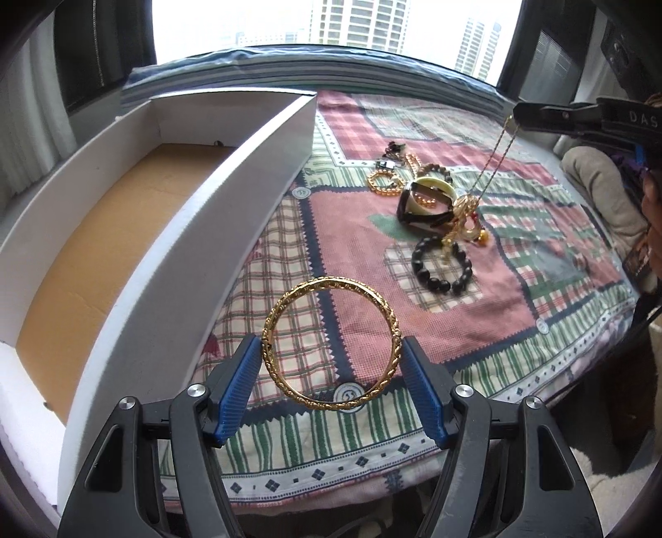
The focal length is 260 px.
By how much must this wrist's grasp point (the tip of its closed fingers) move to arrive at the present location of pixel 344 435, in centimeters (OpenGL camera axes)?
(1.2, -8.1, -2.6)

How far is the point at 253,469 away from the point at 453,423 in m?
0.15

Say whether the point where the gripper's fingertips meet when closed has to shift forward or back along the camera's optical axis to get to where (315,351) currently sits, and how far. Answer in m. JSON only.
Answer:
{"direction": "forward", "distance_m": 0.062}

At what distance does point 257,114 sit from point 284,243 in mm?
210

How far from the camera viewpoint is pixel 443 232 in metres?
0.29

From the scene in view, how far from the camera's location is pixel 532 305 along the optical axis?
24.1cm

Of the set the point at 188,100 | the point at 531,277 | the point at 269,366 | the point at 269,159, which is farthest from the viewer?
the point at 188,100

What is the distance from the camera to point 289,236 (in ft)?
0.86

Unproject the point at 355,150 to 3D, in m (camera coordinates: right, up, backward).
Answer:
(0.043, 0.200, -0.379)

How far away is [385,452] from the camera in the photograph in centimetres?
15.3

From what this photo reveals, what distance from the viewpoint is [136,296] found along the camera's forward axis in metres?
0.10

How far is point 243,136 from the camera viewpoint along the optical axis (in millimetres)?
338

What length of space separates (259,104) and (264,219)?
0.18 meters

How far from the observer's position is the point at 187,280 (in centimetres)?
14.6

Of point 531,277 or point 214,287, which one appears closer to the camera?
point 214,287

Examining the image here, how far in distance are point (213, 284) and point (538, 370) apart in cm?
32.9

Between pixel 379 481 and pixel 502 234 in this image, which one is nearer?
pixel 379 481

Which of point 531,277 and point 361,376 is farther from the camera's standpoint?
point 531,277

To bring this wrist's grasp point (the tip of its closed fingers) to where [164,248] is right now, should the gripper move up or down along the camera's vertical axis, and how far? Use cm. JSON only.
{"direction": "up", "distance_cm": 4.9}

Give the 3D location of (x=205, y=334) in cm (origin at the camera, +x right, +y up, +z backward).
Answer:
(-10.1, -4.9, -18.8)

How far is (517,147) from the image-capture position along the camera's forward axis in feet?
1.78

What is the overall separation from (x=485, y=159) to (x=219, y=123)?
518 millimetres

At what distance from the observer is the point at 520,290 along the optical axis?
9.81 inches

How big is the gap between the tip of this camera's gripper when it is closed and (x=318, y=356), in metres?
0.07

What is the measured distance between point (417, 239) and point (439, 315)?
0.321 feet

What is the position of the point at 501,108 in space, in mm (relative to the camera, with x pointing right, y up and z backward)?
(618, 594, -613)

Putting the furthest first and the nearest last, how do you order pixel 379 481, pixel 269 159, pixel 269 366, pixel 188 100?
1. pixel 188 100
2. pixel 269 159
3. pixel 379 481
4. pixel 269 366
